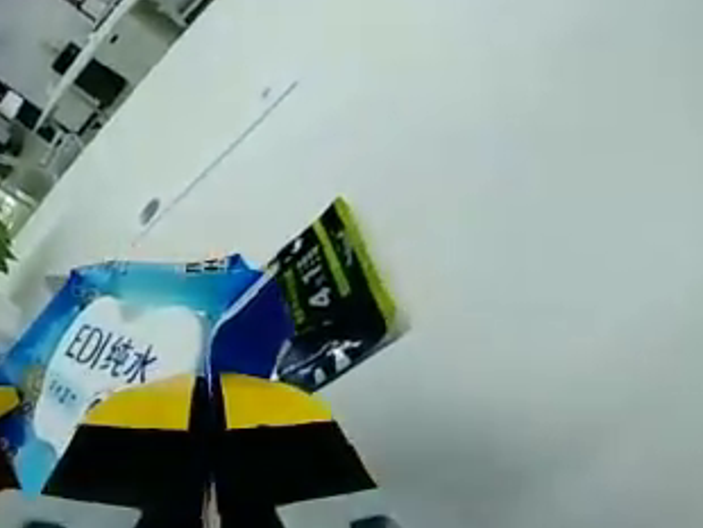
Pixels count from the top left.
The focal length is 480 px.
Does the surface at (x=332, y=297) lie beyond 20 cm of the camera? yes
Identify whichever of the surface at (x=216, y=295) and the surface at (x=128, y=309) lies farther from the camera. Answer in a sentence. Comparing the surface at (x=128, y=309) and the surface at (x=216, y=295), the more distant object is the surface at (x=128, y=309).
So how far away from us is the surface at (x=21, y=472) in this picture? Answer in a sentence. The surface at (x=21, y=472) lies at roughly 16.4 cm from the camera.
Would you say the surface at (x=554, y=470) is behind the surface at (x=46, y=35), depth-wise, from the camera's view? no
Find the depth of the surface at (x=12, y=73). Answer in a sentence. The depth of the surface at (x=12, y=73) is 423.6 cm.
